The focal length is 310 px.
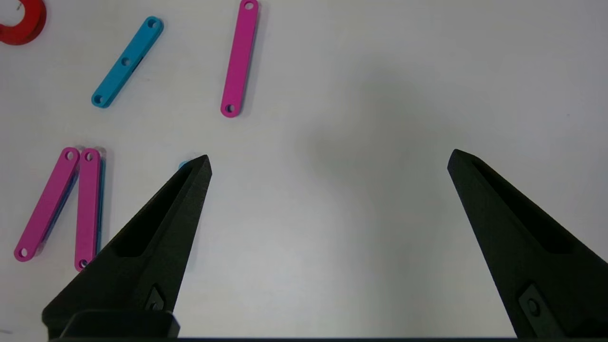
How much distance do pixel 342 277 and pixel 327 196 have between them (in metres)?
0.083

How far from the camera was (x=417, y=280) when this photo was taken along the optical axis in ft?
1.006

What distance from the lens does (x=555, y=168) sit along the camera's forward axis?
1.012 ft

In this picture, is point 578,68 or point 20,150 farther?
point 20,150

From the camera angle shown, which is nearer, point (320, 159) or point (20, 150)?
point (320, 159)

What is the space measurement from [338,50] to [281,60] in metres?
0.062

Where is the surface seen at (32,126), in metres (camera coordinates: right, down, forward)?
(-0.307, -0.055, 0.344)

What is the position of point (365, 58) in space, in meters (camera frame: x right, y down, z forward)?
(0.062, -0.124, 0.327)

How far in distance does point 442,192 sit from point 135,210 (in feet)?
1.062

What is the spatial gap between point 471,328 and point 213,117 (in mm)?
338

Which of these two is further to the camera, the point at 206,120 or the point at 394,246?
the point at 206,120

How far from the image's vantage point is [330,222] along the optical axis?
317 mm

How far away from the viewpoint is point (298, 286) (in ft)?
1.028

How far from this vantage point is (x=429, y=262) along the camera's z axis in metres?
0.307

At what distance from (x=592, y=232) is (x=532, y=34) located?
0.208 meters

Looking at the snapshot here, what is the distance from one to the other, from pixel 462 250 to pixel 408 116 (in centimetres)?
14.5

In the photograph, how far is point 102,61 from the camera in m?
0.345

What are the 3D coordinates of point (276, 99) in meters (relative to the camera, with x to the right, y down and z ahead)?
(-0.032, -0.080, 0.330)

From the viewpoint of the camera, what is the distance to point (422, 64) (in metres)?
0.324

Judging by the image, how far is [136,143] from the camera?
336 millimetres

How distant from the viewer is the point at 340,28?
1.087 feet
